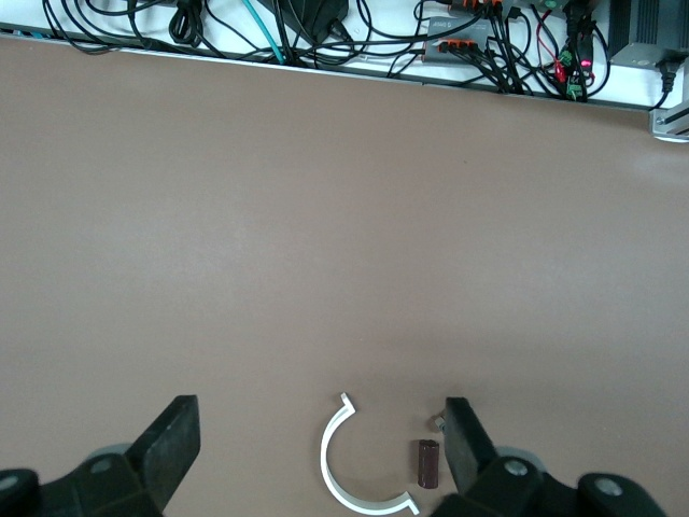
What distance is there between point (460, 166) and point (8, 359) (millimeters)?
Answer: 737 mm
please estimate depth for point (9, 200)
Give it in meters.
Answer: 0.620 m
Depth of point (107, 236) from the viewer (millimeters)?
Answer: 624 mm
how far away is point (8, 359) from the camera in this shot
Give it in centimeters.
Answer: 60.5 cm
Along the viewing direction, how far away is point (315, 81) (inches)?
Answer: 25.8 in
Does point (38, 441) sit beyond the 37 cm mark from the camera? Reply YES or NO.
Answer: YES
